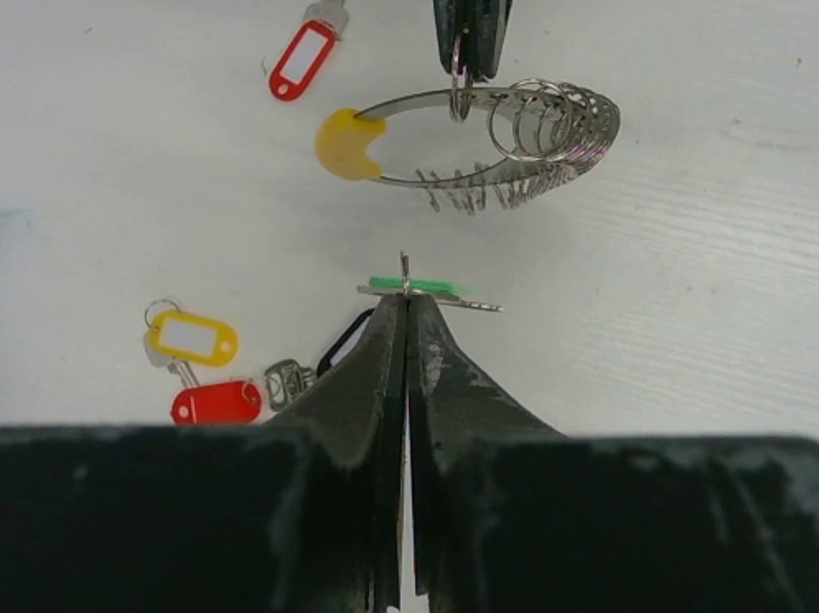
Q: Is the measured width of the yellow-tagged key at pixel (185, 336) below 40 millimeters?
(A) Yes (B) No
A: A
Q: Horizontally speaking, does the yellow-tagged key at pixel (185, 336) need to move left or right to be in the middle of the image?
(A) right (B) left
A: A
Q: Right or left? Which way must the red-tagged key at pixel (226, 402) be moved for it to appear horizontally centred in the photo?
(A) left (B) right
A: B
